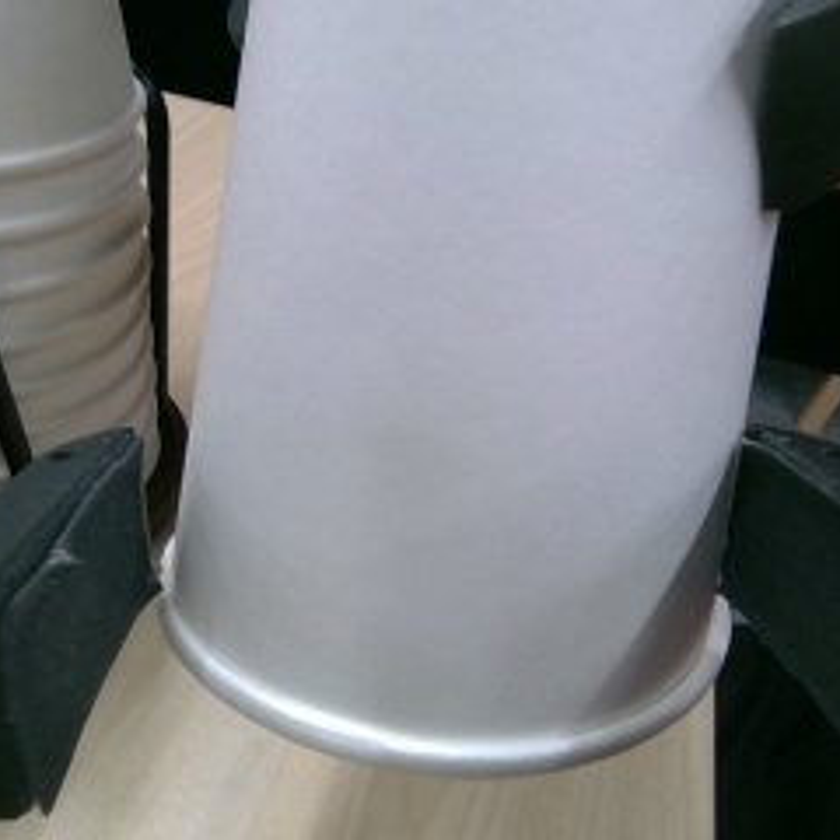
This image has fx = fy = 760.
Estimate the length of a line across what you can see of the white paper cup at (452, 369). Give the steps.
True span ≈ 6.1 cm
Edge pixels: (207, 341), (746, 403)
Span in pixels = √((746 − 207)² + (403 − 341)²) = 543 px
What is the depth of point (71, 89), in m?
0.156
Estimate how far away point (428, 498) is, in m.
0.076
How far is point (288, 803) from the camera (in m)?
0.182
